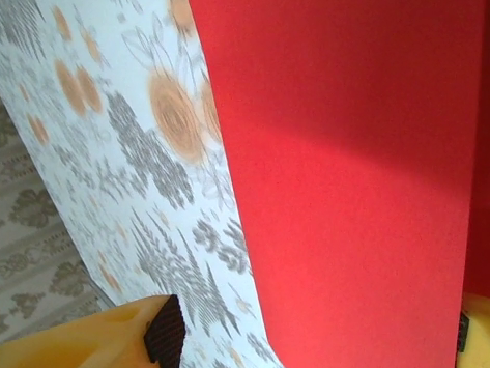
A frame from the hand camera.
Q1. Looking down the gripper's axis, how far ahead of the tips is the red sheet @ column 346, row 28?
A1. Around 0.023 meters to go.

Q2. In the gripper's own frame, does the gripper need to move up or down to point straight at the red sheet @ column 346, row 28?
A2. You'd move up.

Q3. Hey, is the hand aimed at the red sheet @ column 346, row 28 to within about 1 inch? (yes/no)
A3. no

